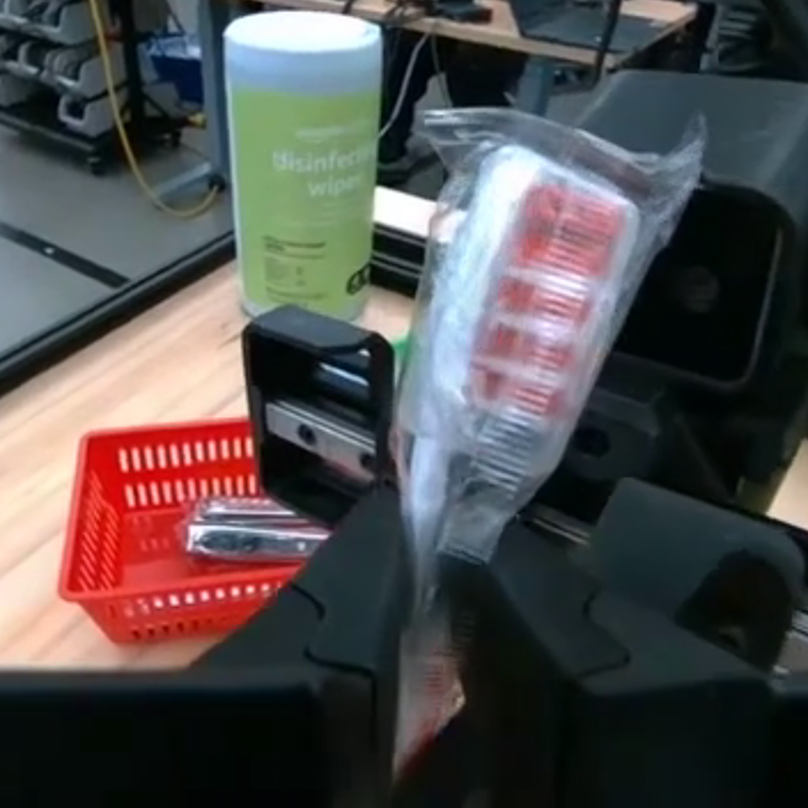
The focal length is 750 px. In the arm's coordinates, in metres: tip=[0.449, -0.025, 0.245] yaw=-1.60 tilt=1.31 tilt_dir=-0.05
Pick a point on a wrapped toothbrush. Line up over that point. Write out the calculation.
Wrapped toothbrush: at (501, 327)
Going straight down, the gripper lands at: (425, 531)
Error right in the image ≈ 0.005 m
Error up in the image ≈ 0.001 m
Image right, in the arm's axes = (cos(yaw), sin(yaw)) = (cos(-1.60), sin(-1.60)) = (-0.029, -1.000)
Image up, in the arm's axes = (-sin(yaw), cos(yaw)) = (1.000, -0.029)
Move = error right × image right + error up × image up = 0.005 × (-0.029, -1.000) + 0.001 × (1.000, -0.029) = (0.001, -0.005) m
Target = tip + move = (0.449, -0.025) + (0.001, -0.005) = (0.450, -0.030) m
Length of the move = √(0.001² + (-0.005)²) = 0.005 m
Lined up to begin with (within 0.02 m)? 0.005 < 0.02, so yes
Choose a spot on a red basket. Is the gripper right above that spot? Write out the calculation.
Red basket: at (168, 522)
Going straight down, the gripper lands at: (425, 531)
Error right in the image ≈ -0.098 m
Error up in the image ≈ 0.228 m
Image right, in the arm's axes = (cos(yaw), sin(yaw)) = (cos(-1.60), sin(-1.60)) = (-0.029, -1.000)
Image up, in the arm's axes = (-sin(yaw), cos(yaw)) = (1.000, -0.029)
Move = error right × image right + error up × image up = -0.098 × (-0.029, -1.000) + 0.228 × (1.000, -0.029) = (0.231, 0.091) m
Target = tip + move = (0.449, -0.025) + (0.231, 0.091) = (0.680, 0.066) m
Length of the move = √(0.231² + 0.091²) = 0.248 m
Lined up (within 0.02 m)? 0.248 ≥ 0.02, so no
